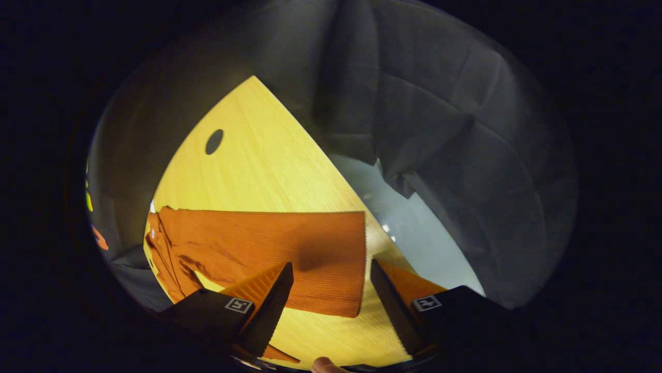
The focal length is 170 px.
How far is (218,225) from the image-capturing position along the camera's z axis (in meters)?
0.192

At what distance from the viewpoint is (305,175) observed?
0.560ft

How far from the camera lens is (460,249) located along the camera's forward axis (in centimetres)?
67.2

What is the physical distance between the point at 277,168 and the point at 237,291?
148mm

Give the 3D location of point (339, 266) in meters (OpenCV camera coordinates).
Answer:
(0.007, 0.083, 0.145)

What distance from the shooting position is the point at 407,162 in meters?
0.594

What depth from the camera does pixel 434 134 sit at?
15.27 inches

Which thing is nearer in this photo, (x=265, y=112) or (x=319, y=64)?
(x=265, y=112)

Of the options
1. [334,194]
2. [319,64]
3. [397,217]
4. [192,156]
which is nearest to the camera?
[334,194]

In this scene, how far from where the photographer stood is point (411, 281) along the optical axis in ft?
0.291

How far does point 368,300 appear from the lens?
0.131 m

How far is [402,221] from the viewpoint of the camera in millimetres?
819

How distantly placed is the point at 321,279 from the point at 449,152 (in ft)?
1.647

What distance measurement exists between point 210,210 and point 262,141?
14.2cm

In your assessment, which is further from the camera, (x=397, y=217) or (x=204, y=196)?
(x=397, y=217)

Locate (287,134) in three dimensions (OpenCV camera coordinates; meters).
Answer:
(-0.054, -0.078, 0.188)

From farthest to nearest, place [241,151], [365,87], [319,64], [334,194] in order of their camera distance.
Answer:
[365,87] → [319,64] → [241,151] → [334,194]

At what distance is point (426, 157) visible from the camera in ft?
1.643

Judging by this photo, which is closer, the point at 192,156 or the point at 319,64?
the point at 192,156

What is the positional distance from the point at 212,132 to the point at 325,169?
0.262 m

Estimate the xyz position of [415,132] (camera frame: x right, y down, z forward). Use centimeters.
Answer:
(26.0, -20.4, 44.4)

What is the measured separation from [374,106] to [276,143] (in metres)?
0.461

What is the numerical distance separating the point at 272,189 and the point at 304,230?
64 millimetres
